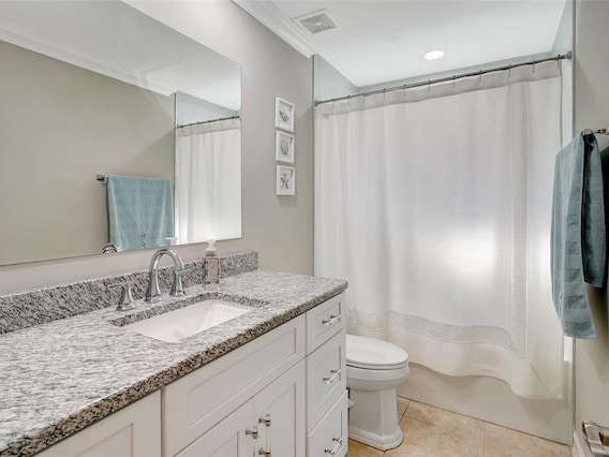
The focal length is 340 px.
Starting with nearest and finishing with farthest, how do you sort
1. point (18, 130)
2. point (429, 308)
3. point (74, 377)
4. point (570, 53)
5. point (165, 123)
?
point (74, 377)
point (18, 130)
point (165, 123)
point (570, 53)
point (429, 308)

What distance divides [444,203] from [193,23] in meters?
1.66

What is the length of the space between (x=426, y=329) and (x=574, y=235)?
116 cm

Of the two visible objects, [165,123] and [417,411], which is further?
[417,411]

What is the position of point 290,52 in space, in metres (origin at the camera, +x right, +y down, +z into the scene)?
(-0.09, -1.15, 2.24)

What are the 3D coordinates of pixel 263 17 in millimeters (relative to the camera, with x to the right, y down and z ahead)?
(-233, -1197, 1952)

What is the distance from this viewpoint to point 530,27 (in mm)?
2146

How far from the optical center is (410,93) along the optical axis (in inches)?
86.9

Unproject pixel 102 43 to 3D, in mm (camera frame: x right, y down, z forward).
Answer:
(-726, -665, 1239)

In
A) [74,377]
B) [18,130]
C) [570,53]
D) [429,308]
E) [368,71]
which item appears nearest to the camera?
[74,377]

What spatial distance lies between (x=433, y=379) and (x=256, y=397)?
1.64 m

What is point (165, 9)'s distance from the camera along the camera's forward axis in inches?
57.9

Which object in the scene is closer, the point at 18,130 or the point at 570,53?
the point at 18,130

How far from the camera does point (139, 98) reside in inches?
53.5

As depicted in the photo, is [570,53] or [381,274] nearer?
[570,53]

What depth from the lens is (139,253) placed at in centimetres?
138

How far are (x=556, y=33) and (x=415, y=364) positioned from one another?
232cm

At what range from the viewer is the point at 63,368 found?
0.74 m

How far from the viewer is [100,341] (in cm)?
89

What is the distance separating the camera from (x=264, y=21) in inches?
77.8

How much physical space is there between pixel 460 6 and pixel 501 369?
2.09 metres

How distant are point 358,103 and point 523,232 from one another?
1.32m

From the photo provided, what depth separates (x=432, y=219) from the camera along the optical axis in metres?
2.14
